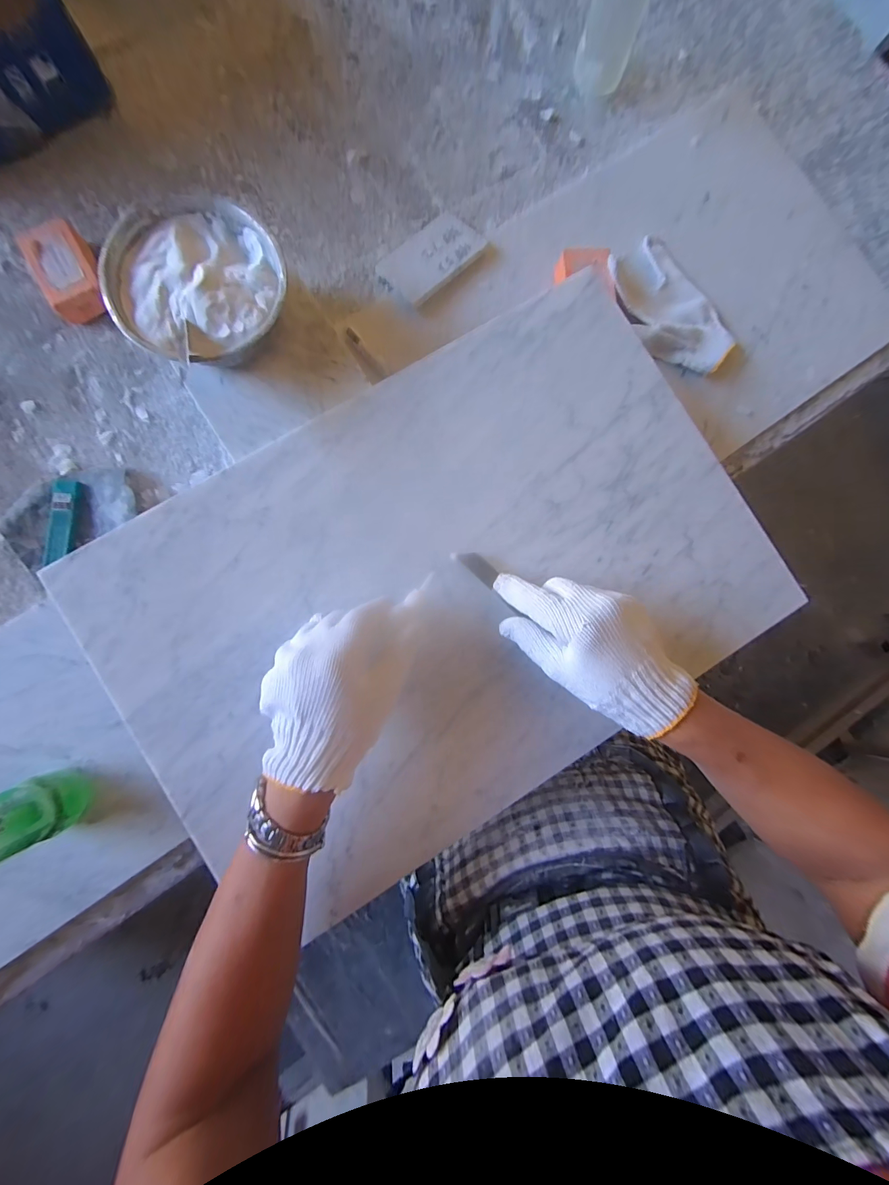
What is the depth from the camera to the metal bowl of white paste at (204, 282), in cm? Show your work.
Edges: (98, 281), (287, 281)
Actual size across the view ~ 17.0 cm
Size in pixels = 287 - 98 = 189 px
Focal length ~ 380 px
Distance from the camera = focal length * actual size / size in pixels = 380 * 17.0 / 189 = 34.2 cm
